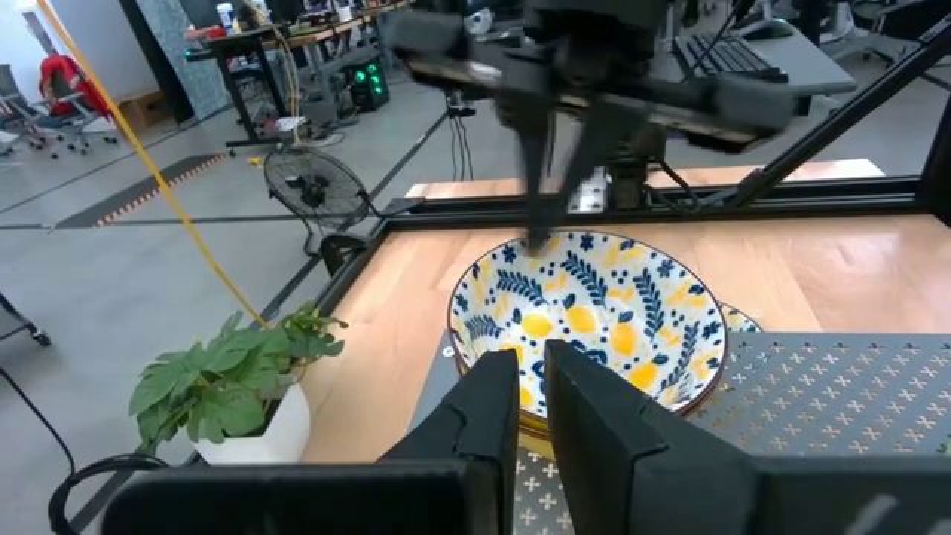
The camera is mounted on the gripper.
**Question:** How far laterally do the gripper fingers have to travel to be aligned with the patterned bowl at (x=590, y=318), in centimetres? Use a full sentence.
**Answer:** The lateral offset of the patterned bowl at (x=590, y=318) from the gripper fingertips is 4.8 cm right.

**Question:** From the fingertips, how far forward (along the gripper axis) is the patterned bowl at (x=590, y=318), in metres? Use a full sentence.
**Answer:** Depth-wise, along the approach, the patterned bowl at (x=590, y=318) lies in front of the fingers by 0.132 m.

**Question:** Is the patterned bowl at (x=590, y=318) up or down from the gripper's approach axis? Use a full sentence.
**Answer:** For pointing at the patterned bowl at (x=590, y=318), the required vertical shift in the end effector's frame is down.

